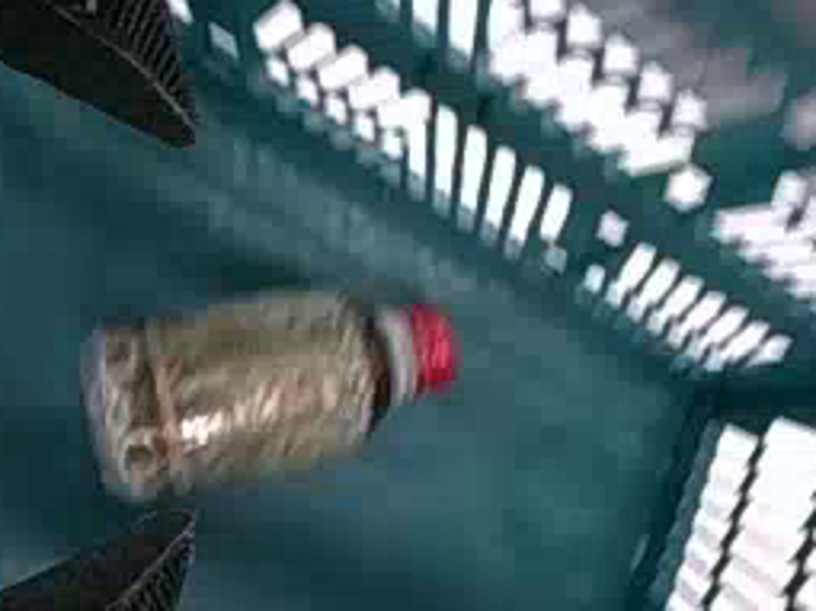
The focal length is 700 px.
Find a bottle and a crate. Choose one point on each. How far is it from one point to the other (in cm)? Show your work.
Bottle: pixel (244, 391), depth ~ 24.2 cm
Crate: pixel (436, 577), depth ~ 32.4 cm
Gap across the image ~ 11.3 cm
Depth gap = 32.4 - 24.2 = 8.2 cm
Distance = sqrt(gap across the image**2 + depth gap**2) = sqrt(11.3**2 + 8.2**2) = 14.0 cm
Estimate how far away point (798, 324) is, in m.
0.286
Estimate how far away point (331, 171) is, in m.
0.328
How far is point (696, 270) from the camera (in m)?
0.282
